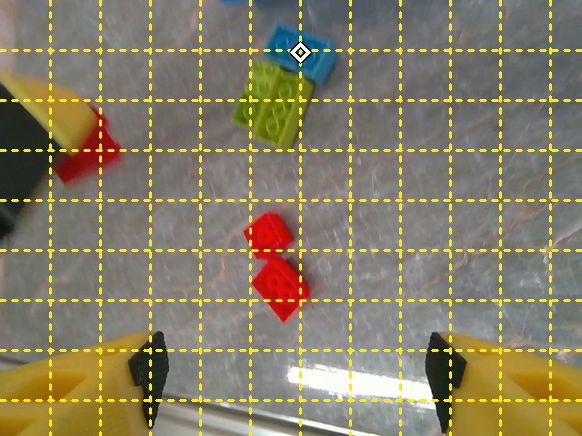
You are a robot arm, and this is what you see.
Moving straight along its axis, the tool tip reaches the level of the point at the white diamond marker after 27.3 centimetres.
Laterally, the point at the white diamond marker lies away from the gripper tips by 0.5 centimetres to the right.
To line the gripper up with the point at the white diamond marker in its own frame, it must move 6.5 centimetres up.
